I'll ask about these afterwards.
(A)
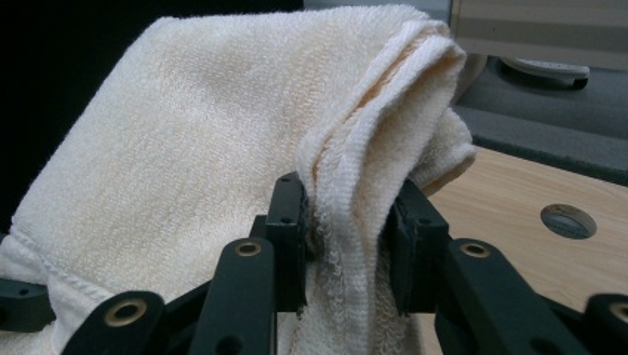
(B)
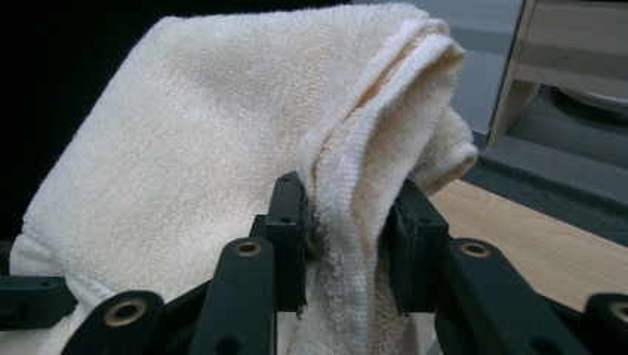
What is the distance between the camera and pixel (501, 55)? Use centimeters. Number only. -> 114.0
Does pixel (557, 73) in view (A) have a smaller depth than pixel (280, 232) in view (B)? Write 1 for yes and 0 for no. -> 0
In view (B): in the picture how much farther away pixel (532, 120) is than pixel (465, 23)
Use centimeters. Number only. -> 29.0
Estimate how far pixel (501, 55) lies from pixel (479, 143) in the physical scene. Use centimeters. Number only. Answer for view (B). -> 36.9
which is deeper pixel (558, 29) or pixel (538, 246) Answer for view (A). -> pixel (558, 29)
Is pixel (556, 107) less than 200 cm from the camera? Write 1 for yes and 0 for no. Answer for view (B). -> 1
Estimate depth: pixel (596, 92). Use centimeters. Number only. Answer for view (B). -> 103.1
